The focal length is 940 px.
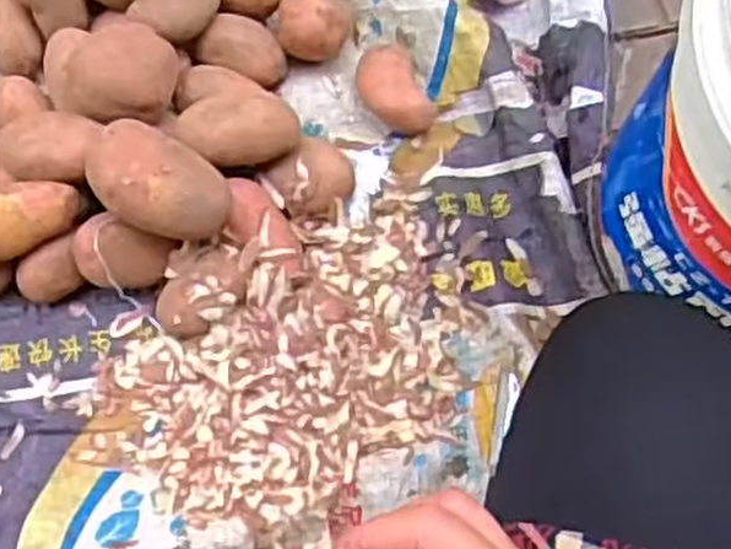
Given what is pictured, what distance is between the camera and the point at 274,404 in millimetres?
818

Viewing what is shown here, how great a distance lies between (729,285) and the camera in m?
0.682

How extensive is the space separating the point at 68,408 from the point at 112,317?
9.1 centimetres

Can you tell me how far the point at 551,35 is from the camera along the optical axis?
0.942 m

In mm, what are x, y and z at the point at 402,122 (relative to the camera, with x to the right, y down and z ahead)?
(35, -144, 904)

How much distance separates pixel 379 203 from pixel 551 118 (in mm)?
193

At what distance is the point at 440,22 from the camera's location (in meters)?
0.925

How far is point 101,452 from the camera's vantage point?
32.00 inches

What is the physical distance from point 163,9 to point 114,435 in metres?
0.388

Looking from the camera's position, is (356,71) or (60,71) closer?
(60,71)

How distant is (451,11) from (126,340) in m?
0.441

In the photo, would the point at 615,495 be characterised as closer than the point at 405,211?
Yes

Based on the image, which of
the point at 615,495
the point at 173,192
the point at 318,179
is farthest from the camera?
the point at 318,179

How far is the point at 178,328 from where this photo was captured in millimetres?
822

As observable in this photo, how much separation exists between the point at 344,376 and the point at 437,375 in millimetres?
85

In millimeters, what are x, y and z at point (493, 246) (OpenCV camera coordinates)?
(119, -26, 888)

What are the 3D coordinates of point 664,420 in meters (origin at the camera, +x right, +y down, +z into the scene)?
(0.160, 0.079, 0.511)

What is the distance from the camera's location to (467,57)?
91.5 centimetres

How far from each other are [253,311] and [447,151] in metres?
0.251

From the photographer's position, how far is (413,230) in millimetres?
896

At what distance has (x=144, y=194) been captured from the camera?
77.5cm

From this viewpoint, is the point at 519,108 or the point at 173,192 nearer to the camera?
the point at 173,192

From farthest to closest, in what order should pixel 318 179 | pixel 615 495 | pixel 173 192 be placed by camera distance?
pixel 318 179
pixel 173 192
pixel 615 495
